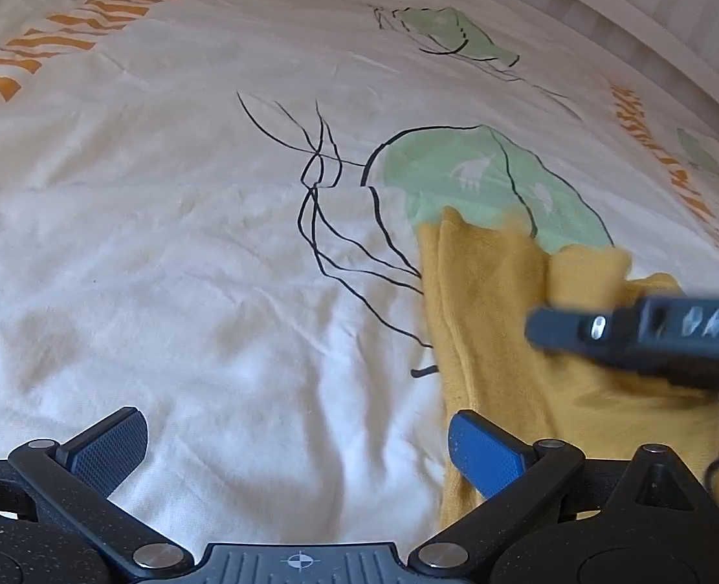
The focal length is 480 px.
Operator: Let me know how far beyond the spot at (66, 431) the spot at (343, 113) sits along the viewing direction. (in cm) Digits only.
Robot: 24.4
Operator: How far is the spot at (17, 282) from where the picture was taken in cm? Digits only.
Robot: 16.8
Operator: What depth does the camera see the spot at (35, 293) at in cm? Digits only.
Robot: 16.9
Operator: Distance from camera: which is greater, the spot at (501, 50) or the spot at (648, 460)?
Robot: spot at (501, 50)
Operator: Estimate, in the real 3D scene, the distance from the spot at (501, 50) to the spot at (35, 293). (in cm) Digits only.
Robot: 79.1
Operator: Estimate depth: the spot at (601, 122). (in cm) Digits only.
Robot: 68.0
Operator: how far between the spot at (17, 282) and the spot at (601, 122)
(in cm) Digits only.
Robot: 79.5
